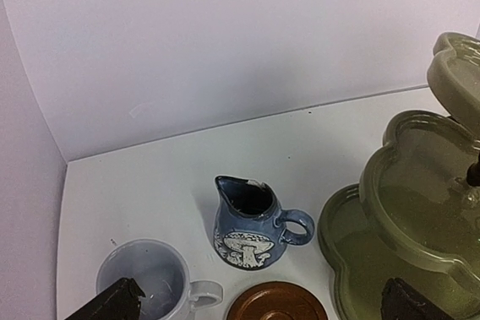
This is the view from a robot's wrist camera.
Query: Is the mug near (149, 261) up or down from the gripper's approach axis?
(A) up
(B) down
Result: B
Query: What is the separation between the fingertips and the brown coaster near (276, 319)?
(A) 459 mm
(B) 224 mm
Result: B
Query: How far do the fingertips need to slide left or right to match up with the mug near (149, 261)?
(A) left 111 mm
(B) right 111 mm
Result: A
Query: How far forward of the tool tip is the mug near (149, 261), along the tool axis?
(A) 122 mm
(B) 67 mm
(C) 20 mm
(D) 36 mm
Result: A
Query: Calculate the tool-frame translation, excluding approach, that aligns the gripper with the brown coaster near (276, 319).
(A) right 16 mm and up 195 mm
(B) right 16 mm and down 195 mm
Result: B
